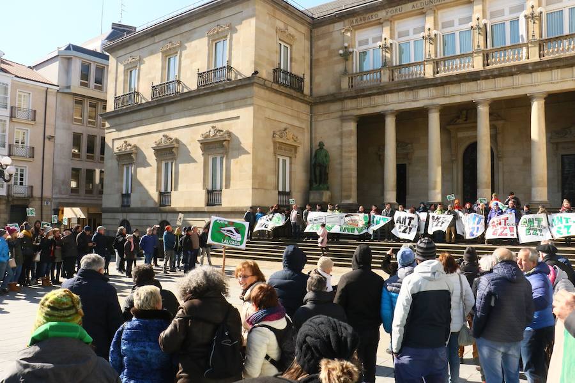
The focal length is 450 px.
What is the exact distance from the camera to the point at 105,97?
42531 millimetres

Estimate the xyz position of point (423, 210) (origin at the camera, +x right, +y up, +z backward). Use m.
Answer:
(6.05, -0.86, -20.06)

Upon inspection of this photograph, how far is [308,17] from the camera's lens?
2642 centimetres

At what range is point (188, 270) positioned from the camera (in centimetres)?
1738

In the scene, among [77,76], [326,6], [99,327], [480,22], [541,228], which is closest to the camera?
[99,327]

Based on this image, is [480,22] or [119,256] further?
[480,22]

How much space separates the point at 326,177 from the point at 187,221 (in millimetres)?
8123

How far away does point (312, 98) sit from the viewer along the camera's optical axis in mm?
26031

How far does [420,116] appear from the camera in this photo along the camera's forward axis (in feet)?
83.4

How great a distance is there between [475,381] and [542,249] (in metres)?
2.20

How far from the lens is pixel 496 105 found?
76.8ft

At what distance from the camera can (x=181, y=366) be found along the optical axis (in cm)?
358

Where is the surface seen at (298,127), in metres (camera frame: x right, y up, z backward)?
(0.63, 3.62, -25.50)

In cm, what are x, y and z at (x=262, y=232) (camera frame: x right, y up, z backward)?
(-125, -204, -2241)

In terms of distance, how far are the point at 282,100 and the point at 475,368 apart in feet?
64.2

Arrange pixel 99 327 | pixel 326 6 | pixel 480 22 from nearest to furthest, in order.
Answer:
pixel 99 327 → pixel 480 22 → pixel 326 6

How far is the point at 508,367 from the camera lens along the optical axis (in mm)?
5051

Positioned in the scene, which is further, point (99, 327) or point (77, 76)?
point (77, 76)

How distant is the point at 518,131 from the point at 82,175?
35170 mm

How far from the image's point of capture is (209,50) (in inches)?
998

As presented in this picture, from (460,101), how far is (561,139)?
5244 millimetres

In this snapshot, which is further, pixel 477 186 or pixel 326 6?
pixel 326 6

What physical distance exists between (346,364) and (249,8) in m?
23.7
